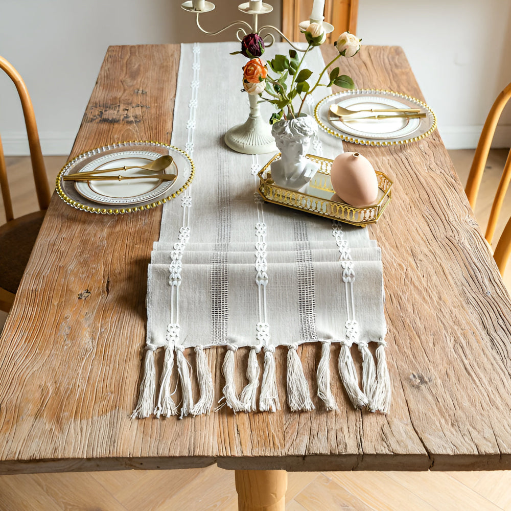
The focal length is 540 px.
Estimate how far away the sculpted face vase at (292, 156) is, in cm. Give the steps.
Edge pixels: (295, 117), (295, 190)
Physical size ≈ 12.9 cm
Size in pixels = 190 - 117 = 73 px
Depth = focal length * physical size / size in pixels = 540 * 12.9 / 73 = 95.4 cm
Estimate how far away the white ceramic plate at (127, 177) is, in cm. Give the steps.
Edge pixels: (64, 181), (173, 162)
Physical size ≈ 21.3 cm
Size in pixels = sqrt((173 - 64)^2 + (181 - 162)^2) = 111 px
Depth = focal length * physical size / size in pixels = 540 * 21.3 / 111 = 103.6 cm
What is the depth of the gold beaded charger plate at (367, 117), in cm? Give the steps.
Edge pixels: (314, 117), (435, 117)
Physical size ≈ 26.8 cm
Size in pixels = 435 - 314 = 121 px
Depth = focal length * physical size / size in pixels = 540 * 26.8 / 121 = 119.6 cm
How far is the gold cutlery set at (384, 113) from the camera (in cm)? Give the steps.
Edge pixels: (330, 111), (426, 117)
Physical size ≈ 21.6 cm
Size in pixels = sqrt((426 - 330)^2 + (117 - 111)^2) = 96 px
Depth = focal length * physical size / size in pixels = 540 * 21.6 / 96 = 121.5 cm
